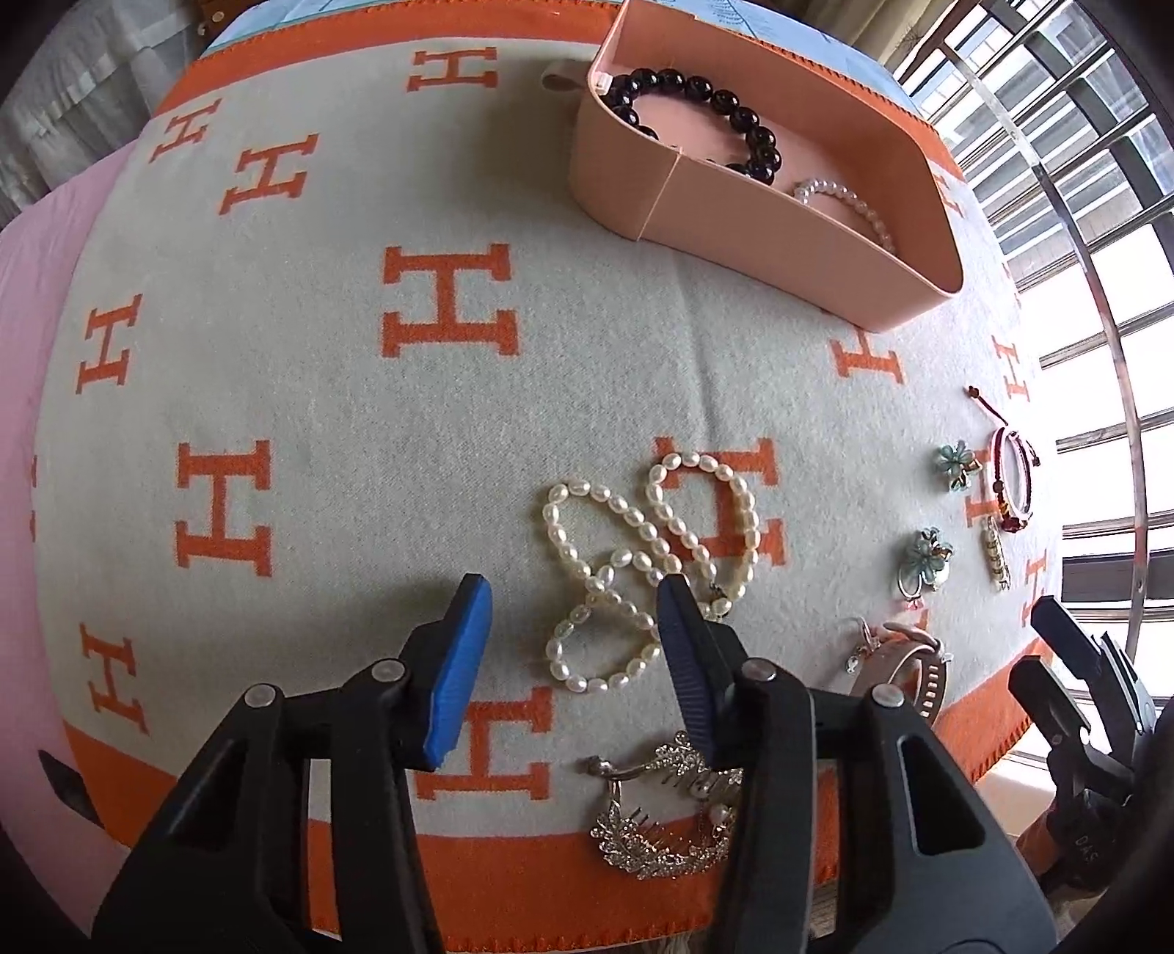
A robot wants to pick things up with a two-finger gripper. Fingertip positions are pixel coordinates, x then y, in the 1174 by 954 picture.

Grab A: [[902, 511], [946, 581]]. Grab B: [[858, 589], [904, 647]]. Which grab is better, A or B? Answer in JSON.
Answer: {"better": "A", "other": "misses"}

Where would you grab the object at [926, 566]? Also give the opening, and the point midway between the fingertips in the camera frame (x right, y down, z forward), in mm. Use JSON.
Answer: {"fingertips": [[905, 497], [936, 608]], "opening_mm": 59, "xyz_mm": [153, 42, 152]}

